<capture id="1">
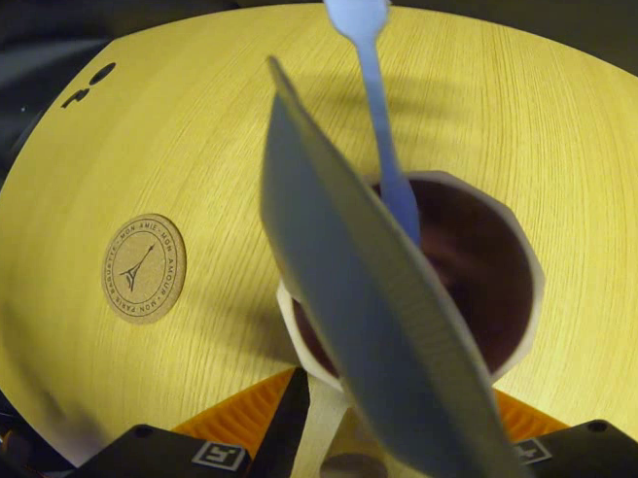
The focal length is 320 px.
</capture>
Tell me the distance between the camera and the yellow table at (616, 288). 14.1 cm
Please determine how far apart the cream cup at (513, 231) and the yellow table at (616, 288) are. 16.1 cm
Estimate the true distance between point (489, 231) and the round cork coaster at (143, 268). 23.0 cm
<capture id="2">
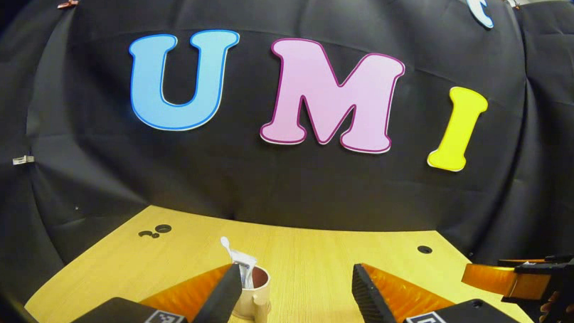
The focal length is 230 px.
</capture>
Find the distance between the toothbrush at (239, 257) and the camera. 31.8 cm
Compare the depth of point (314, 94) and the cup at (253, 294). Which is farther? point (314, 94)
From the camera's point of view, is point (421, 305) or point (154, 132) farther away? point (154, 132)
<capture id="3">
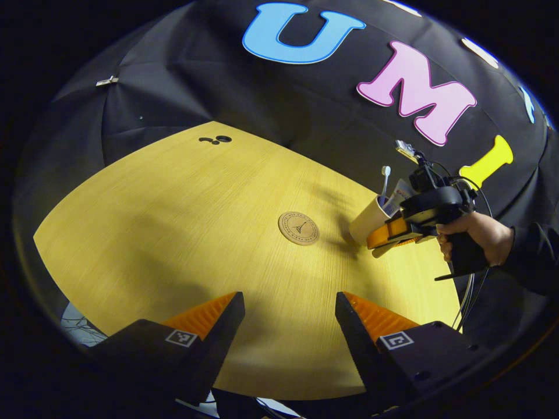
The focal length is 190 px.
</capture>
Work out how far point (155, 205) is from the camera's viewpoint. 29.4 cm
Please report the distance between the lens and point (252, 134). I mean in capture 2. 60.3 cm
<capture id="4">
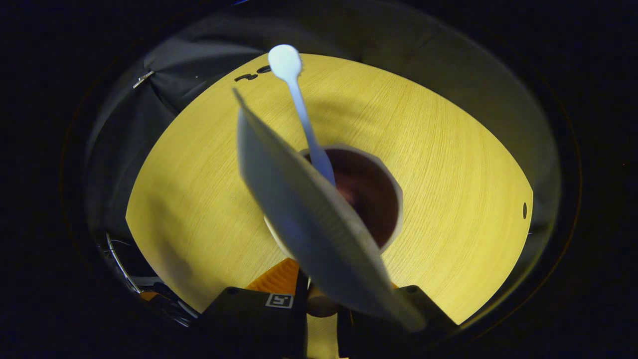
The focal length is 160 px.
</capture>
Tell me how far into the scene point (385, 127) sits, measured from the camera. 22.5 cm
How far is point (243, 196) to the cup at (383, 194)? 18.0 cm
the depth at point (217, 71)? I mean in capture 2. 52.8 cm
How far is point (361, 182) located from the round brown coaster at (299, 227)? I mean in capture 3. 41.7 cm
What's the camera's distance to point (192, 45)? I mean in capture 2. 49.9 cm
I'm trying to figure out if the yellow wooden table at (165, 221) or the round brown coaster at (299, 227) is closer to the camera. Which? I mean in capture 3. the yellow wooden table
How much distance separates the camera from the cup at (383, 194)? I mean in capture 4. 9.5 cm
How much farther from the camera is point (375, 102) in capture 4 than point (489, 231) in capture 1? 15.1 cm
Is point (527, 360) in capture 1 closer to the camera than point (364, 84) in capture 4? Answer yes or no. yes
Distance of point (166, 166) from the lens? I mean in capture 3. 37.5 cm
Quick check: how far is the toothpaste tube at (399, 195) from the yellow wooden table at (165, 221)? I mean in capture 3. 42.4 cm
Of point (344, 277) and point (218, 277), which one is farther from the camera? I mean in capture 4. point (218, 277)
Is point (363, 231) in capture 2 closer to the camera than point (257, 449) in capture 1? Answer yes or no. no
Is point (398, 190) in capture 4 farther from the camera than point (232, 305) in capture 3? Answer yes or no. no
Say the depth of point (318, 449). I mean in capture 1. 15.6 cm
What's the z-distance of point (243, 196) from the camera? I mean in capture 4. 20.3 cm
